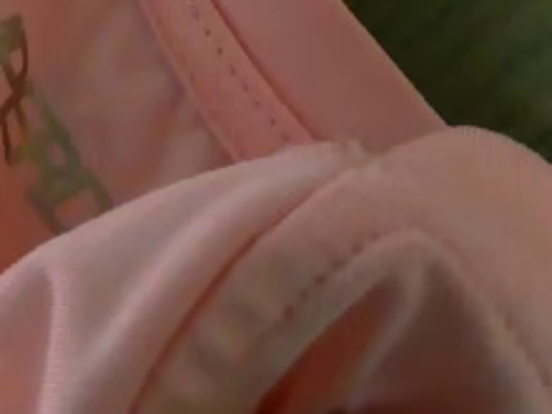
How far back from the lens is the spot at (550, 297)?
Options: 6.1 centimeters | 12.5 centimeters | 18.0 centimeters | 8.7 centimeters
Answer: 8.7 centimeters
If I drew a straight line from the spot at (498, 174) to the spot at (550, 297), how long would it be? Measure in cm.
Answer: 1.5 centimeters
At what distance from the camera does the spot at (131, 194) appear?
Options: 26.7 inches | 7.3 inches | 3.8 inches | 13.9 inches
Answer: 3.8 inches
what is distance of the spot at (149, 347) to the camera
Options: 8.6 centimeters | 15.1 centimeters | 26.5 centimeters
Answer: 8.6 centimeters
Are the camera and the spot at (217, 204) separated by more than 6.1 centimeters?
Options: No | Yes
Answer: Yes
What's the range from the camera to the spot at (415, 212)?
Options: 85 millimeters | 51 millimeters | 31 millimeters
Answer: 85 millimeters
